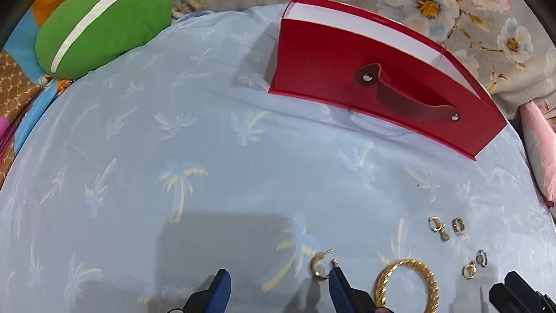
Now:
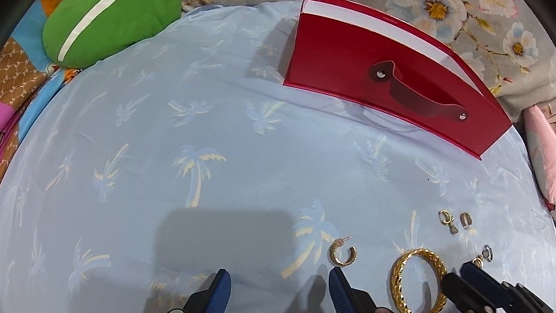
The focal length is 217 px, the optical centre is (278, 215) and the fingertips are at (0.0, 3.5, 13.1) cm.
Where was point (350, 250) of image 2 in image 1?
[331, 263]
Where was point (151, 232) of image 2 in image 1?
[139, 247]
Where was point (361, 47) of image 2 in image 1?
[346, 50]
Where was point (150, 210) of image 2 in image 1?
[137, 225]
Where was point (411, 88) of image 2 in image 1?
[399, 91]
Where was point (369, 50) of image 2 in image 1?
[355, 53]
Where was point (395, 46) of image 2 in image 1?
[382, 48]
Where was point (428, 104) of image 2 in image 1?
[418, 106]
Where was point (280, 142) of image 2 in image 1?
[265, 153]
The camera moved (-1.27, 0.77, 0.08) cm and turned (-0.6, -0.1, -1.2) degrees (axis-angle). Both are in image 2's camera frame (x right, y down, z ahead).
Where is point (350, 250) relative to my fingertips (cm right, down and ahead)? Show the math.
In image 1: (331, 263)
Lens distortion: small
With the camera's turn undone = (331, 263) rotated by (0.6, 0.1, 1.2) degrees = (330, 262)
Parallax in x = 330 - 350 = -20 px
Pixels from centre = 330 - 278 = 52 px
Depth = (focal length × move right - pixels from centre × move ahead) / parallax = (217 × (-1.27) - 52 × 0.08) / (-20) = (-275.59 - 4.16) / (-20) = -279.75 / (-20) = 14.0 cm
Right of the camera ≈ 4.9 cm
Down from the camera ≈ 2.4 cm
From the fingertips = (right, down, depth) - fingertips = (4.9, 2.4, 14.0) - (0.0, 3.5, 13.1) = (4.9, -1.1, 0.9) cm
Between the fingers? maybe
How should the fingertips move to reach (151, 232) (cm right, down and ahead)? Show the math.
In image 1: (139, 247)
Lens distortion: too large to triangulate
Estimated depth ≈ 13.1 cm
Right of the camera ≈ -8.7 cm
Down from the camera ≈ 1.2 cm
From the fingertips = (right, down, depth) - fingertips = (-8.7, 1.2, 13.1) - (0.0, 3.5, 13.1) = (-8.7, -2.3, 0.0) cm
Between the fingers? no
